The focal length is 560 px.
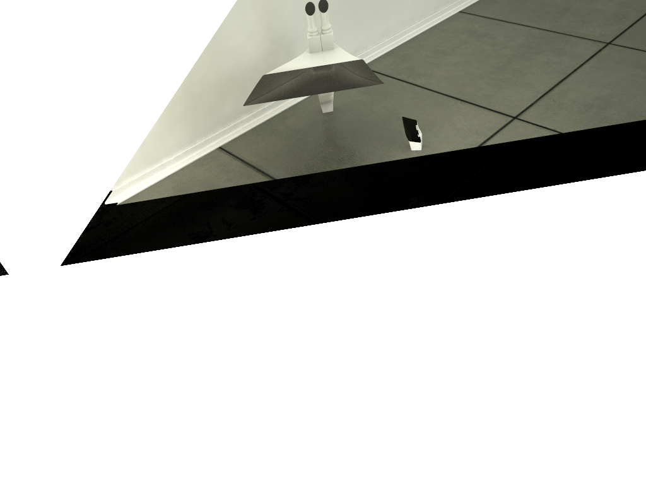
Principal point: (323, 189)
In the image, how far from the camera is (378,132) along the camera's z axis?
161 cm

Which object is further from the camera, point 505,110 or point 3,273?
point 505,110

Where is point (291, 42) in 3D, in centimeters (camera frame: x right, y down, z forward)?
(-10, -46, 173)

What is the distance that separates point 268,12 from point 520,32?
0.96 meters

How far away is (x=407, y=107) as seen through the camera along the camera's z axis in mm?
1702

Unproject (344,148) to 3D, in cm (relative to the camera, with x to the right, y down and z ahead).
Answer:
(6, -12, 157)

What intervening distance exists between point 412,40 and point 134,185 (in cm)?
115

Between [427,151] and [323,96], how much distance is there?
0.37m

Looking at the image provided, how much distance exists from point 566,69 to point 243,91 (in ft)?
3.34

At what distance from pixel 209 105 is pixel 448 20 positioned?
3.58 feet

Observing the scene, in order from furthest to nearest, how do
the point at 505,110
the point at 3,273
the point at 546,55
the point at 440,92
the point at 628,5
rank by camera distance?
1. the point at 628,5
2. the point at 546,55
3. the point at 440,92
4. the point at 505,110
5. the point at 3,273

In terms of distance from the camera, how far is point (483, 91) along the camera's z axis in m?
1.72

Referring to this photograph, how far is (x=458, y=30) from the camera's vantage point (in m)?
2.10

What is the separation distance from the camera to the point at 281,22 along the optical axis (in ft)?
5.49

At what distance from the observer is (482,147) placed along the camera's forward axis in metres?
1.66

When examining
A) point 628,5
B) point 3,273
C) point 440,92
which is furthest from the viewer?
point 628,5

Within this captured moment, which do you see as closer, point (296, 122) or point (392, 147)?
point (392, 147)

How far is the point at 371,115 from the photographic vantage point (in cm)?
169

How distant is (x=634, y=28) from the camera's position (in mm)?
1945

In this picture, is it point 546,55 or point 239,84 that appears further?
point 546,55

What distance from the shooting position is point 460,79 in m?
1.80

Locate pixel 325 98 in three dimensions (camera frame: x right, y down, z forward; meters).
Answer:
(0.01, -0.28, 1.69)

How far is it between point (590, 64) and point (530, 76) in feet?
0.66
